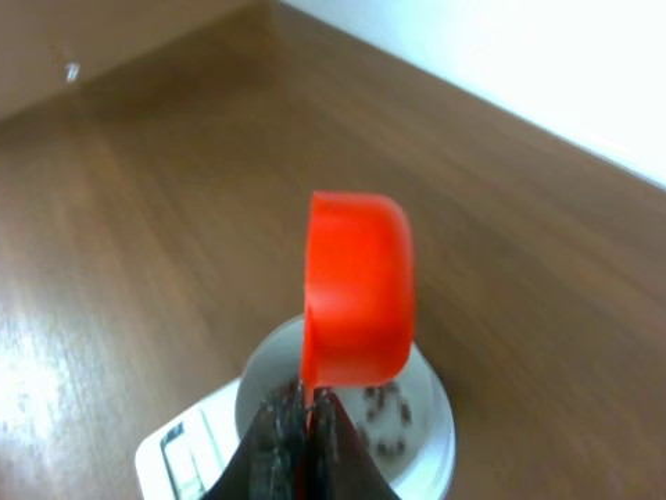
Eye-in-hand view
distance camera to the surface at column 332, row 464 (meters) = 0.064
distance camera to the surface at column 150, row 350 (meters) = 0.415
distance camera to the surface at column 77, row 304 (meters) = 0.470
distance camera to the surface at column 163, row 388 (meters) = 0.389
